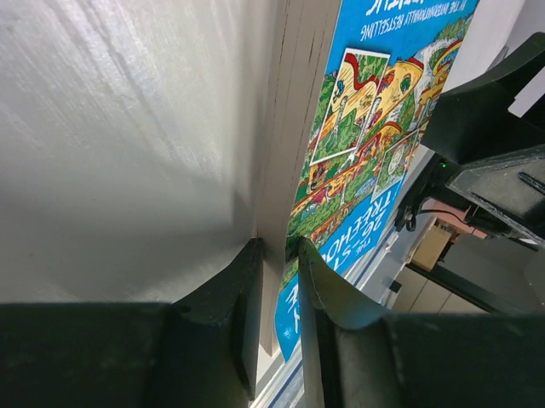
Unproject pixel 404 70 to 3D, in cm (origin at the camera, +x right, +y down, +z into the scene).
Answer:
(5.3, -5.5, 13.6)

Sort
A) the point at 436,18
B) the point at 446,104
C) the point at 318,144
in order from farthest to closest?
the point at 446,104, the point at 436,18, the point at 318,144

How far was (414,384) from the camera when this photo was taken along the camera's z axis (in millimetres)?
29

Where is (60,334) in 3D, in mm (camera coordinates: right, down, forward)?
(-22, 13, 33)

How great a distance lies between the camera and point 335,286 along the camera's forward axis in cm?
8.9

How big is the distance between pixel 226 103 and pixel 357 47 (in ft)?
0.138

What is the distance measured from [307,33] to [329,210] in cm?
8.0

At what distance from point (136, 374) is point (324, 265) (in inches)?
3.23

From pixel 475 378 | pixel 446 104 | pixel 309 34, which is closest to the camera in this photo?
pixel 475 378

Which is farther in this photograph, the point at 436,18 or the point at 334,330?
the point at 436,18

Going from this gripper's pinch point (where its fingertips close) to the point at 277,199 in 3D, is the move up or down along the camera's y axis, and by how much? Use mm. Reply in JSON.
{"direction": "up", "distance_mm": 21}

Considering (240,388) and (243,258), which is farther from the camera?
(243,258)

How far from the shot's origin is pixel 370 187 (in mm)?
179

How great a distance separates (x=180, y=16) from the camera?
72 mm

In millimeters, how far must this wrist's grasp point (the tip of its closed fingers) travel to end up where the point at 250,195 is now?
32

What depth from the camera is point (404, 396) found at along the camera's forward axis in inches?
1.13

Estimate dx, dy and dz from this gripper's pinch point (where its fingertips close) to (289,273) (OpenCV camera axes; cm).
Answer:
(0.4, 1.1, -0.4)

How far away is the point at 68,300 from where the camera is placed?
0.276ft

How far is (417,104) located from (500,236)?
346mm

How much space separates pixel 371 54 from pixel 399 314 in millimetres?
96

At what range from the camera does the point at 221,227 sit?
0.409 feet

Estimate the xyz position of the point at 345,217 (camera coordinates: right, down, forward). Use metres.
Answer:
(0.035, 0.007, 0.171)

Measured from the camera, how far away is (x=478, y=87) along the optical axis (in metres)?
0.229

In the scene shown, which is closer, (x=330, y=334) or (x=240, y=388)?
(x=330, y=334)

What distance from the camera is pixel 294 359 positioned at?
0.353m

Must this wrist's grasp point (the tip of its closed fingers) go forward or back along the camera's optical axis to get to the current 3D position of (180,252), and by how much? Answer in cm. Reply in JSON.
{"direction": "back", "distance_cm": 3.7}

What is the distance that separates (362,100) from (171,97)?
0.068m
